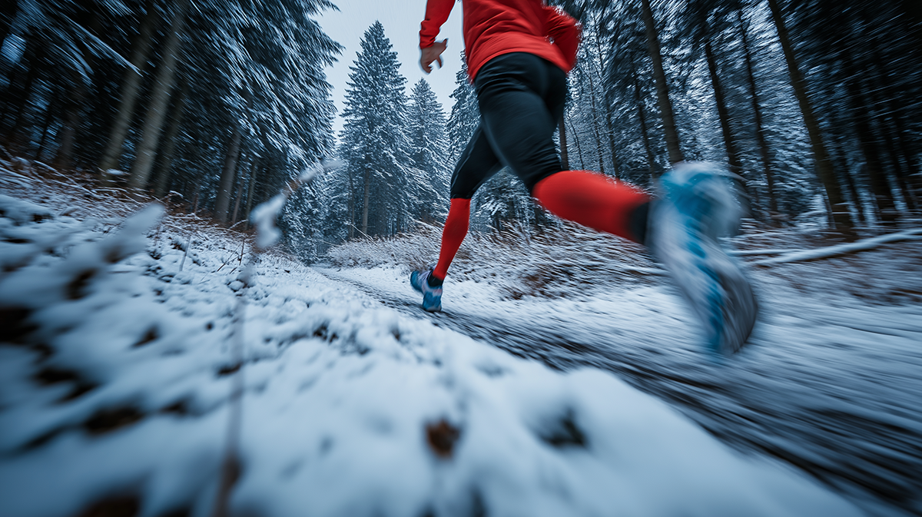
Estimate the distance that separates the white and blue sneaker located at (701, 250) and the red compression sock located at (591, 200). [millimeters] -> 192 mm
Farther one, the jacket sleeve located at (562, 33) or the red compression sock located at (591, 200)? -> the jacket sleeve
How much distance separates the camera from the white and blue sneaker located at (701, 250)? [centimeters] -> 53.5 cm
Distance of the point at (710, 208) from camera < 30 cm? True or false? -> false
